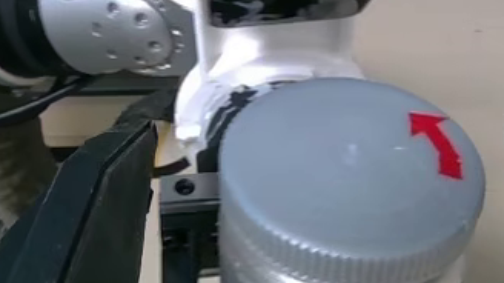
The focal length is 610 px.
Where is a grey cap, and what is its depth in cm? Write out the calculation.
Pixel: (352, 185)
Edge pixels: (220, 168), (482, 200)
Size in pixels = sqrt((482 - 220)^2 + (200 - 168)^2) = 264 px
Physical size ≈ 4.3 cm
Depth = focal length * physical size / size in pixels = 610 * 4.3 / 264 = 9.9 cm
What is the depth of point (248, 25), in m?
0.159
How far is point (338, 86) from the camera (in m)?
0.121
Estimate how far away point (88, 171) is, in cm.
9.9
